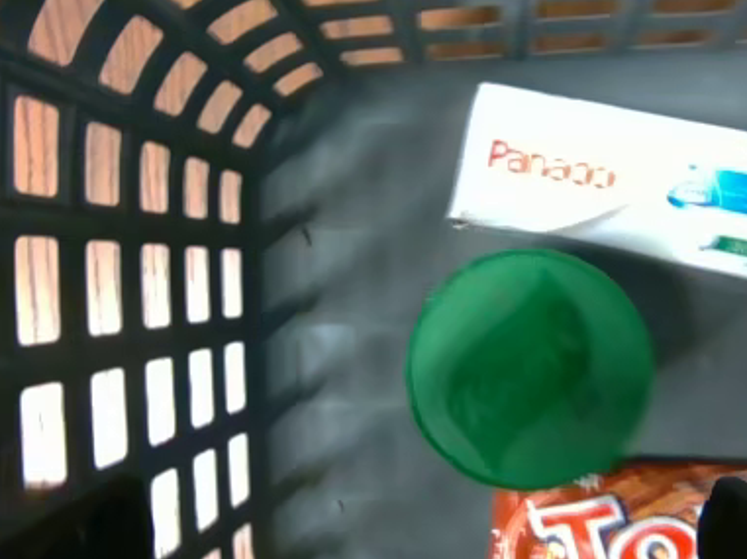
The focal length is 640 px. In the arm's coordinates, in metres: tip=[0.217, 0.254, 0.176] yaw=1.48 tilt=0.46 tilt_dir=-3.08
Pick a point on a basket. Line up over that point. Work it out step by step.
Basket: pixel (89, 230)
Spot straight below the gripper: (443, 421)
Offset right in the picture ≈ -0.091 m
Offset up in the picture ≈ 0.048 m
Picture right, in the arm's axes = (cos(yaw), sin(yaw)) = (cos(1.48), sin(1.48)) = (0.091, 0.996)
Picture up, in the arm's axes = (-sin(yaw), cos(yaw)) = (-0.996, 0.091)
Move = offset right × picture right + offset up × picture up = -0.091 × (0.091, 0.996) + 0.048 × (-0.996, 0.091) = (-0.056, -0.086) m
New position = tip + move = (0.217, 0.254) + (-0.056, -0.086) = (0.161, 0.168) m
Length of the move = √((-0.056)² + (-0.086)²) = 0.103 m
Lined up before the move (within 0.02 m)? 0.103 ≥ 0.02, so no
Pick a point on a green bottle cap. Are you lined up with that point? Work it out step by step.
Green bottle cap: pixel (530, 367)
Spot straight below the gripper: (443, 421)
Offset right in the picture ≈ 0.022 m
Offset up in the picture ≈ 0.014 m
Picture right, in the arm's axes = (cos(yaw), sin(yaw)) = (cos(1.48), sin(1.48)) = (0.091, 0.996)
Picture up, in the arm's axes = (-sin(yaw), cos(yaw)) = (-0.996, 0.091)
Move = offset right × picture right + offset up × picture up = 0.022 × (0.091, 0.996) + 0.014 × (-0.996, 0.091) = (-0.012, 0.023) m
New position = tip + move = (0.217, 0.254) + (-0.012, 0.023) = (0.205, 0.277) m
Length of the move = √((-0.012)² + 0.023²) = 0.026 m
Lined up (within 0.02 m)? 0.026 ≥ 0.02, so no
